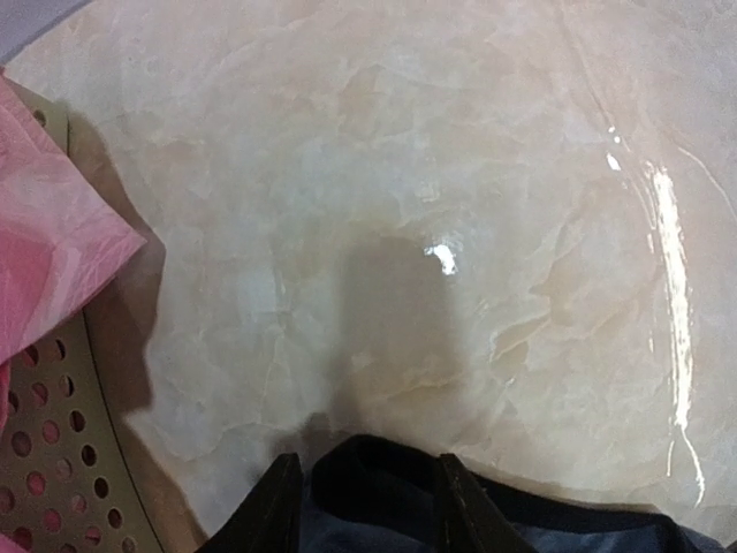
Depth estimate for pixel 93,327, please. about 145 mm
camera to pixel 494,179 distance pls about 125 mm
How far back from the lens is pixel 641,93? about 117 mm
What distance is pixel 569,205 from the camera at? about 121 mm
